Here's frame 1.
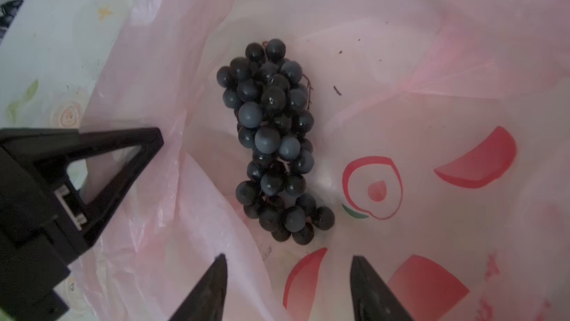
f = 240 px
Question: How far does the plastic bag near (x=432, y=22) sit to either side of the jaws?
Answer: 136 mm to the right

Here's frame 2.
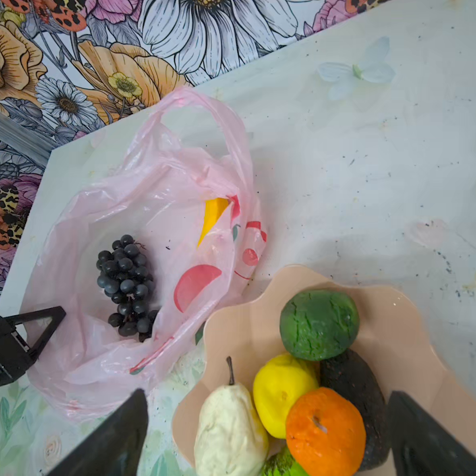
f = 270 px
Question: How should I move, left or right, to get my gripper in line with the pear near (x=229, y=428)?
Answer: left

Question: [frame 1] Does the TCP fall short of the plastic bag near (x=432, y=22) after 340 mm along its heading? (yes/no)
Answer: no

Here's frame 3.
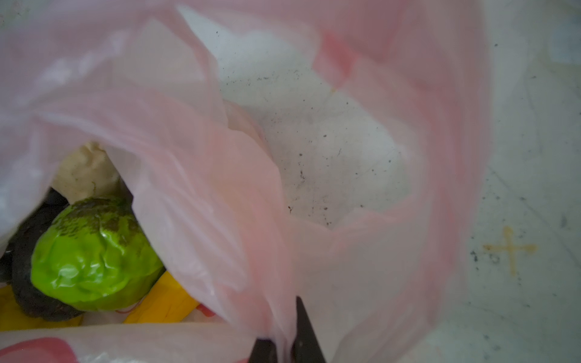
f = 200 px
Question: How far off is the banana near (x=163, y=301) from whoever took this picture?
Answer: 131 mm

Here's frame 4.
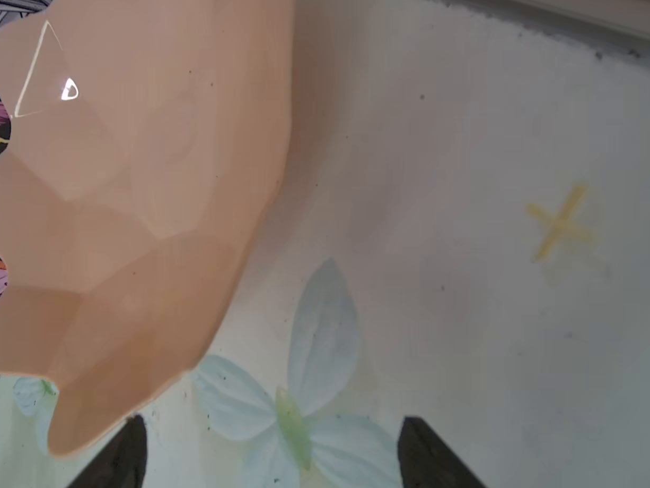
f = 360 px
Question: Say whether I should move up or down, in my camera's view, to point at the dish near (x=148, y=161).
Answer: up

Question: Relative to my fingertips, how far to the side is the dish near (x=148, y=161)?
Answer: 76 mm to the left

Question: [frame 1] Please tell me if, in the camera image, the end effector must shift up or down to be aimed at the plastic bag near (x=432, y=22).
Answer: up

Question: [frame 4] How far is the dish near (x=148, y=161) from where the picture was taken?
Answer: 227 mm

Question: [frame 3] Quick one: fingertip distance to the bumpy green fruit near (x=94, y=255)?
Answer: 113 mm

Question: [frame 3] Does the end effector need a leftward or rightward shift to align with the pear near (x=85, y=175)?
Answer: left

